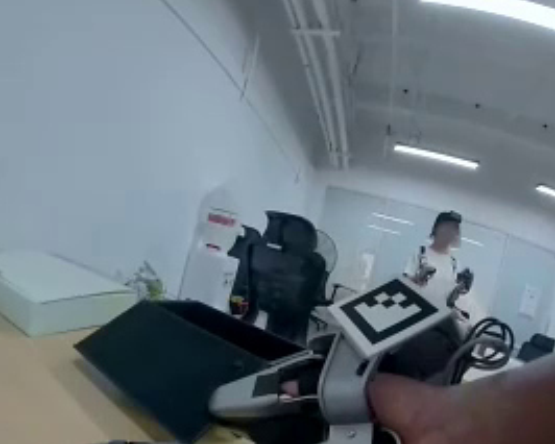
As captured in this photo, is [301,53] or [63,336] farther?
[301,53]

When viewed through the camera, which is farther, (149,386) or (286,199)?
(286,199)

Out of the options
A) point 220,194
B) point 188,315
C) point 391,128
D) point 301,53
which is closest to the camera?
point 188,315

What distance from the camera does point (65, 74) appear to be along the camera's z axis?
99.3 cm

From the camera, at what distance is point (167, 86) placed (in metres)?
1.652

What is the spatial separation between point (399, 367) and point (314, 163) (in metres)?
5.668

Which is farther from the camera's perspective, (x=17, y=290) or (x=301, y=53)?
(x=301, y=53)

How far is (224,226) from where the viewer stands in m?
2.261

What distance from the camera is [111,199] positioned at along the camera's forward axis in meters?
1.339

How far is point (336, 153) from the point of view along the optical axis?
517.2 cm

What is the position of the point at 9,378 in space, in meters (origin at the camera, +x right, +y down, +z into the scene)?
(-0.269, 0.164, 0.218)

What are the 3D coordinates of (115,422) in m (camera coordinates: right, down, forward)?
(-0.143, 0.197, 0.239)

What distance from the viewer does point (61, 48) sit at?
3.144 feet

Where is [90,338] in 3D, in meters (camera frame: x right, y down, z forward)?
(-0.225, 0.146, 0.326)

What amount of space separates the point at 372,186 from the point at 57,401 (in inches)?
219.58

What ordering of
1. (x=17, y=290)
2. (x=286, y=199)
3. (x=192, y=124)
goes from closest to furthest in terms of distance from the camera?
(x=17, y=290) → (x=192, y=124) → (x=286, y=199)

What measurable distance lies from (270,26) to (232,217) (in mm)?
2023

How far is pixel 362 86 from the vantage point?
4.880 meters

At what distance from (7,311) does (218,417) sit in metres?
0.375

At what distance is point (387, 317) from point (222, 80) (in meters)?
2.338

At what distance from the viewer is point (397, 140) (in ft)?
18.198

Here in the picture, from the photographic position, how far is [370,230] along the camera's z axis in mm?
5329

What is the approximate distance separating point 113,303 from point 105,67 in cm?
117.1
